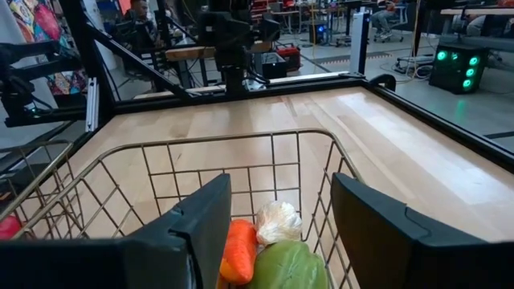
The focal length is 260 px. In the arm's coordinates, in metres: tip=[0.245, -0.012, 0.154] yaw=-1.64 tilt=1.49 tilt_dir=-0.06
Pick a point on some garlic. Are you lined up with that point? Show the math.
Garlic: pixel (277, 220)
Where the gripper would land if lowered vertically: below the picture
Offset right in the picture ≈ -0.001 m
Offset up in the picture ≈ 0.063 m
Picture right, in the arm's axes = (cos(yaw), sin(yaw)) = (cos(-1.64), sin(-1.64)) = (-0.069, -0.998)
Picture up, in the arm's axes = (-sin(yaw), cos(yaw)) = (0.998, -0.069)
Move = offset right · picture right + offset up · picture up = -0.001 · (-0.069, -0.998) + 0.063 · (0.998, -0.069) = (0.063, -0.003) m
New position = tip + move = (0.245, -0.012) + (0.063, -0.003) = (0.308, -0.015) m
Distance to move = √(0.063² + (-0.003)²) = 0.063 m
Lined up (within 0.02 m)? 0.063 ≥ 0.02, so no
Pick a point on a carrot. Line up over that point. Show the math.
Carrot: pixel (239, 248)
Where the gripper would land if lowered vertically: below the picture
Offset right in the picture ≈ -0.029 m
Offset up in the picture ≈ 0.038 m
Picture right, in the arm's axes = (cos(yaw), sin(yaw)) = (cos(-1.64), sin(-1.64)) = (-0.069, -0.998)
Picture up, in the arm's axes = (-sin(yaw), cos(yaw)) = (0.998, -0.069)
Move = offset right · picture right + offset up · picture up = -0.029 · (-0.069, -0.998) + 0.038 · (0.998, -0.069) = (0.040, 0.026) m
New position = tip + move = (0.245, -0.012) + (0.040, 0.026) = (0.285, 0.014) m
Distance to move = √(0.040² + 0.026²) = 0.048 m
Lined up before the move (within 0.02 m)? 0.048 ≥ 0.02, so no
